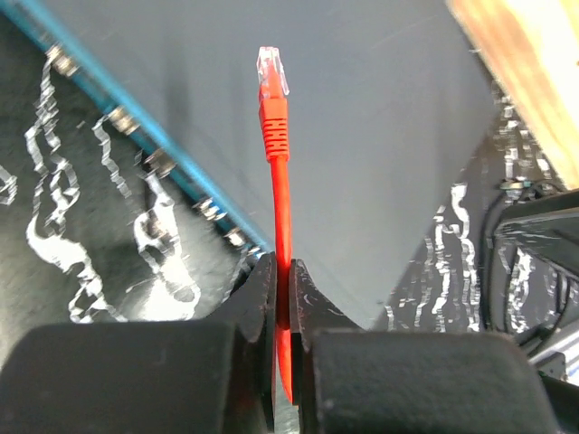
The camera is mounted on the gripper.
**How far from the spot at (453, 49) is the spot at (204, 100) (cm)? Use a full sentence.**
In the real scene, the spot at (204, 100) and the spot at (453, 49) are separated by 25.4 cm, point to point.

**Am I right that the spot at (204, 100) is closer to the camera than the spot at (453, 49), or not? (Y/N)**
Y.

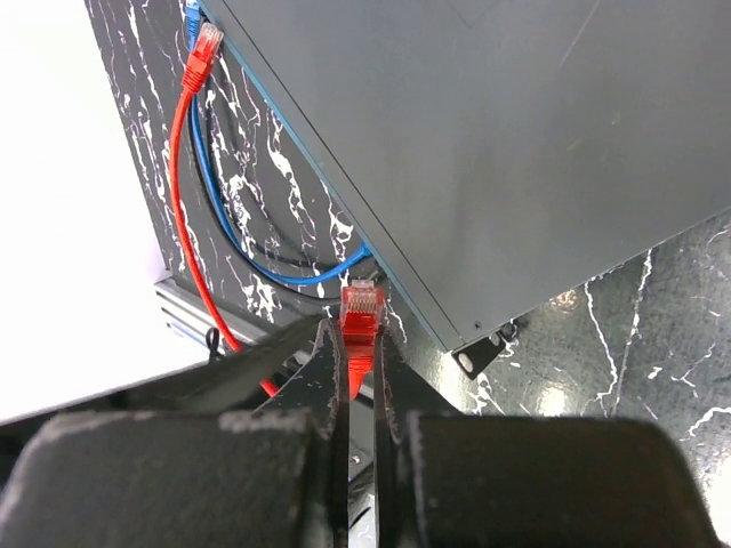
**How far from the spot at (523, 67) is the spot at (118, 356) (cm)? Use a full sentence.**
In the real scene, the spot at (118, 356) and the spot at (523, 67) are separated by 71.0 cm, point to point.

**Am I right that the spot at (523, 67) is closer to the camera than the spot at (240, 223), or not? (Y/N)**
Y.

